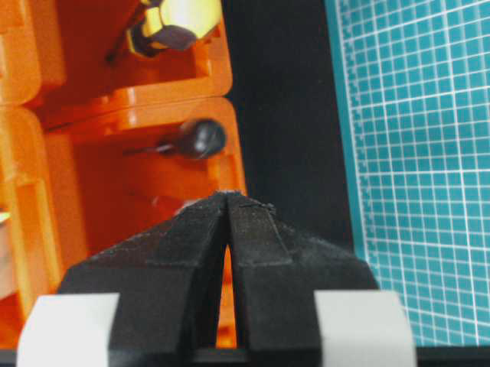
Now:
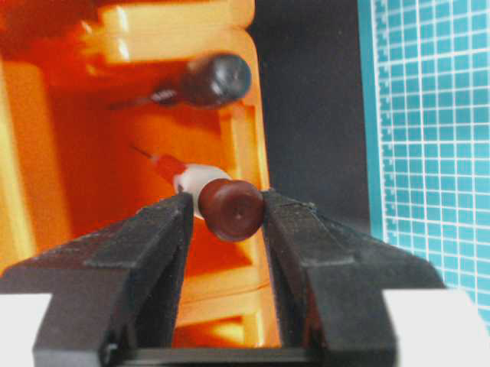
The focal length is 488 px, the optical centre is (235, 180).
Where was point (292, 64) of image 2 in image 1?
[281, 109]
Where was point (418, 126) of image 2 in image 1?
[387, 159]
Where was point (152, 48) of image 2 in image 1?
[153, 115]
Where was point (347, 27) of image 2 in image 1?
[325, 77]
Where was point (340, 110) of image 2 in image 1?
[323, 147]
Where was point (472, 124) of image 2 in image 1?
[429, 157]
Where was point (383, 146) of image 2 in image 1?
[360, 177]
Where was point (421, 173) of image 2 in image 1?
[392, 200]
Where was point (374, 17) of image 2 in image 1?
[345, 69]
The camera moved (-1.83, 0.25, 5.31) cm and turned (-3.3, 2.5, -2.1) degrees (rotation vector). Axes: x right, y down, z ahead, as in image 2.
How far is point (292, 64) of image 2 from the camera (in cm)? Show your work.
In image 1: (281, 109)
Lens distortion: small
Without the rotation = (281, 109) rotated by (3.3, -2.5, 2.1) degrees = (263, 82)
Parallax in x = 263 − 292 = -29 px
Pixels from centre = 263 − 235 = 28 px
Depth = (focal length × move right − pixels from centre × move ahead) / parallax = (488 × (-1.83) − 28 × 5.31) / (-29) = (-893.04 − 148.68) / (-29) = -1041.72 / (-29) = 35.9 cm
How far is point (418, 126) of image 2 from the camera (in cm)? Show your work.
In image 1: (387, 159)
Lens distortion: small
Without the rotation = (387, 159) rotated by (3.3, -2.5, 2.1) degrees = (366, 136)
Parallax in x = 366 − 418 = -52 px
Pixels from centre = 366 − 235 = 131 px
Depth = (focal length × move right − pixels from centre × move ahead) / parallax = (488 × (-1.83) − 131 × 5.31) / (-52) = (-893.04 − 695.61) / (-52) = -1588.65 / (-52) = 30.6 cm
